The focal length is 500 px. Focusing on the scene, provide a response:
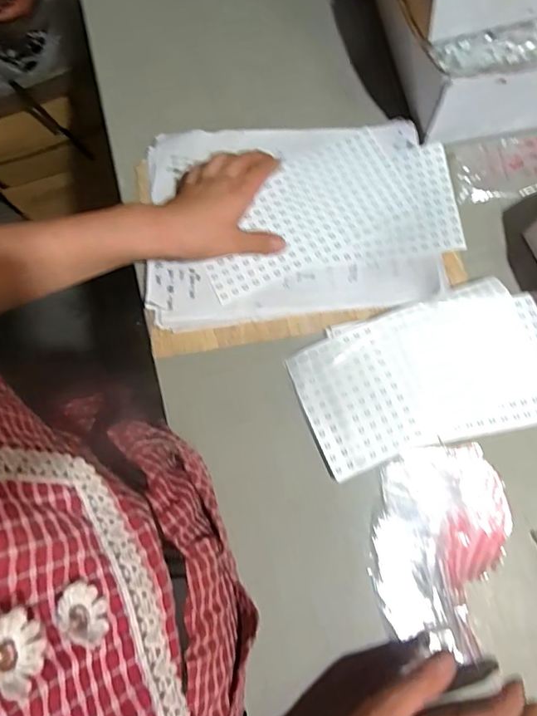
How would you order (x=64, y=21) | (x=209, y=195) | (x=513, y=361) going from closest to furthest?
(x=209, y=195) < (x=513, y=361) < (x=64, y=21)

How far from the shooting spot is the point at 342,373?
1.581 feet

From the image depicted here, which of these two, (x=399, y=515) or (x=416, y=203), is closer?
(x=399, y=515)

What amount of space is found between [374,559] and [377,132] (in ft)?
1.41

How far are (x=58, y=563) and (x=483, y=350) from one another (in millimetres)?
397

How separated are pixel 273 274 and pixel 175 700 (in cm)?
35.4

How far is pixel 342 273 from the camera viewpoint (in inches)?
19.78

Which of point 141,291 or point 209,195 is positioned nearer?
point 209,195

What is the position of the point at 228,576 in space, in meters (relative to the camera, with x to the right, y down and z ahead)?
(-0.026, 0.155, 0.391)

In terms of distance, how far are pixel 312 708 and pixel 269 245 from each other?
40.8 centimetres

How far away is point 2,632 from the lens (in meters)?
0.21

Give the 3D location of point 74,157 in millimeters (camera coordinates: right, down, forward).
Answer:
(-439, -470, 1151)

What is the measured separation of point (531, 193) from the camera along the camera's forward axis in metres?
0.51

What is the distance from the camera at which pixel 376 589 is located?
446 millimetres

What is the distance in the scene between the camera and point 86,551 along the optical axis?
0.26 meters

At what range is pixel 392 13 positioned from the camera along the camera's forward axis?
0.46m

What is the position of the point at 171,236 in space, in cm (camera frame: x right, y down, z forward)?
(-8.0, -10.7, 42.6)

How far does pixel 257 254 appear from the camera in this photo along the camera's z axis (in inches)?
20.15

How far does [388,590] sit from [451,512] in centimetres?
8.5

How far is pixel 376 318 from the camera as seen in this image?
0.48 m

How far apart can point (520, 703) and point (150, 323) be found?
437mm

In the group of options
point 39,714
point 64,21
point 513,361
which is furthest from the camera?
point 64,21
